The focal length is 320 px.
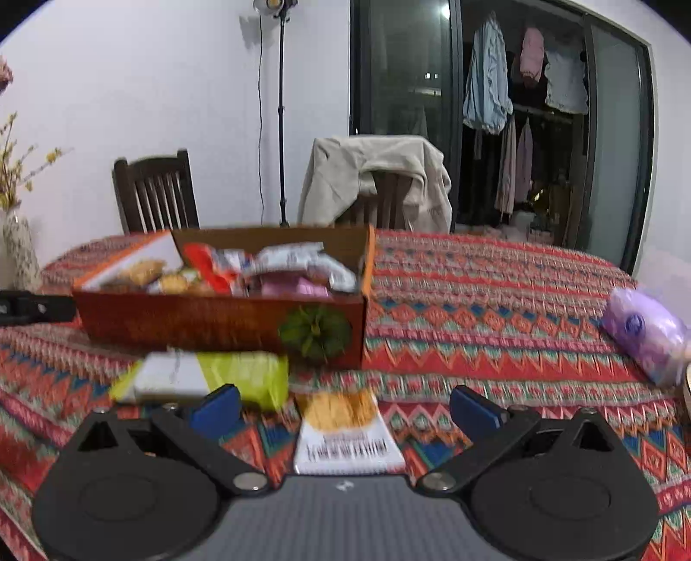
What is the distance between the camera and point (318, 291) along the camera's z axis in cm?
28.3

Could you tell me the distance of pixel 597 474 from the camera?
4.5 cm

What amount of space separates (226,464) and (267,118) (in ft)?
6.300

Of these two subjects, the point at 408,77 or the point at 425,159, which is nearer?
the point at 425,159

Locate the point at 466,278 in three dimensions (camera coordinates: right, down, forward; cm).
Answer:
(17.7, -5.0, 45.1)

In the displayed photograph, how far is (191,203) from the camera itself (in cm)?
114.1

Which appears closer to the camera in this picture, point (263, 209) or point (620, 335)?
point (620, 335)

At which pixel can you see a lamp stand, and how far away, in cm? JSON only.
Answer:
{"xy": [281, 111], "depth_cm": 154.0}

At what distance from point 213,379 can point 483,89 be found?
263.6 centimetres

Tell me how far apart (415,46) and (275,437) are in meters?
2.217

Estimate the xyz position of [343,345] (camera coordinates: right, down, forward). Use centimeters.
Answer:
(-0.3, 2.7, 25.4)

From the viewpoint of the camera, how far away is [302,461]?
0.173m

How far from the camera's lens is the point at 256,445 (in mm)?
197

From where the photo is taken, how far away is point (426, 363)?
278 mm

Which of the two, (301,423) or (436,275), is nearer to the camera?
(301,423)

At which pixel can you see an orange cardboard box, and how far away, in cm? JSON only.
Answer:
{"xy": [217, 323], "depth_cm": 25.4}

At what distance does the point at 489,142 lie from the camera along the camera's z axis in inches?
103.91

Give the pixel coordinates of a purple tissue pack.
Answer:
(648, 335)

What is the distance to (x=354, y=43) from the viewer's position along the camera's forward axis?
1.441 meters

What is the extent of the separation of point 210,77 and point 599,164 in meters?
2.489
